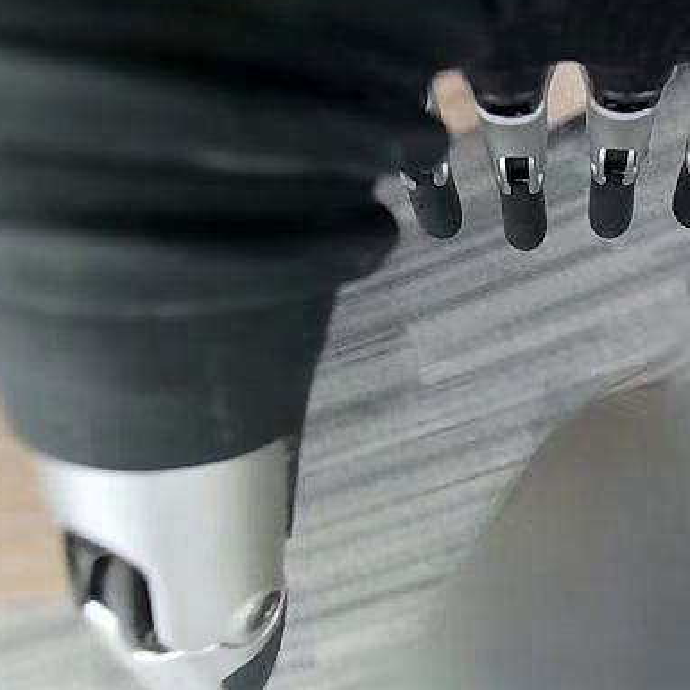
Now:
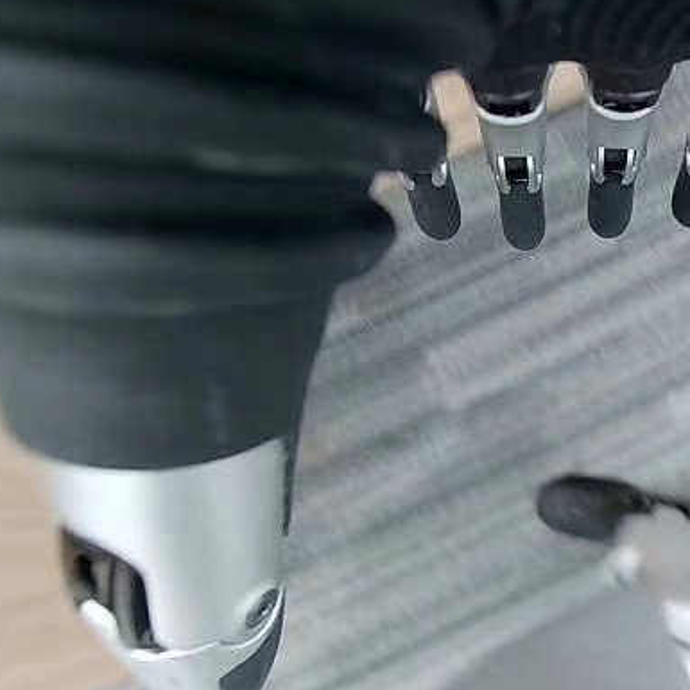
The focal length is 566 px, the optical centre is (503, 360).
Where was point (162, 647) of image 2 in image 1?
on the gripper
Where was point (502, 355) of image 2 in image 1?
[477, 338]
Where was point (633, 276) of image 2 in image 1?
[614, 274]
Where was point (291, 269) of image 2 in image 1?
on the gripper
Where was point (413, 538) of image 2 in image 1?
[373, 500]
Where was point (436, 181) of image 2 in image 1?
on the gripper
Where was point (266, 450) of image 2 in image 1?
on the gripper
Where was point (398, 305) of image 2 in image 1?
[387, 280]
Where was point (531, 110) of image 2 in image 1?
on the gripper
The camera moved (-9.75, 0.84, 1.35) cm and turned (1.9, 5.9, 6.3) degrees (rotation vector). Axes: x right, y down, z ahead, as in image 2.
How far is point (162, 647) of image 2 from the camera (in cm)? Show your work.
Same point in image 1: it moves with the camera, so can't triangulate
Depth by eye: about 7.8 cm
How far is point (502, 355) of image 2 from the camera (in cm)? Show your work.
Same point in image 1: (477, 338)
Lens distortion: small
Without the rotation = (477, 338) rotated by (-1.9, -5.9, -6.3) degrees = (417, 363)
Disparity in x = 417 - 502 = -85 px
Pixels from centre = 417 - 503 = -86 px
Depth = (focal length * move right - pixels from centre * move ahead) / disparity = (566 * (-9.75) - (-86) * 1.35) / (-85) = (-5518.5 - (-116.1)) / (-85) = -5402.4 / (-85) = 63.6 cm
